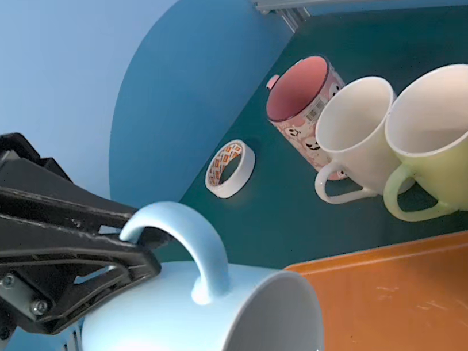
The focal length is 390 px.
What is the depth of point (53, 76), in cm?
61.7
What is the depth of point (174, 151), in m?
0.75
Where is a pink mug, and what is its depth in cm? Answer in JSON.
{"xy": [301, 92], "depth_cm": 42.1}
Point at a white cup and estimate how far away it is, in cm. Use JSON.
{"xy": [355, 111], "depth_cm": 39.1}
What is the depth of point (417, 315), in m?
0.34
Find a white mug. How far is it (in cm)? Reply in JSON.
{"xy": [201, 346], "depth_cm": 13.4}
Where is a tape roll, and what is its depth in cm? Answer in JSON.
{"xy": [236, 147], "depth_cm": 65.4}
